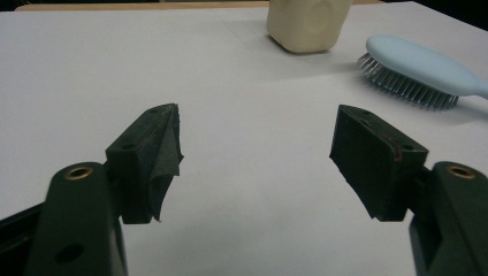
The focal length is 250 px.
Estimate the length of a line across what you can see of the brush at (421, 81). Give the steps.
True size ≈ 6.0 cm
Edges: (414, 101), (433, 51)
Size in pixels = √((433 - 414)² + (101 - 51)²) = 53 px
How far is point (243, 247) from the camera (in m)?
0.137
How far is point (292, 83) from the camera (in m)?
0.271
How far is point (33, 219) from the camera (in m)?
0.062
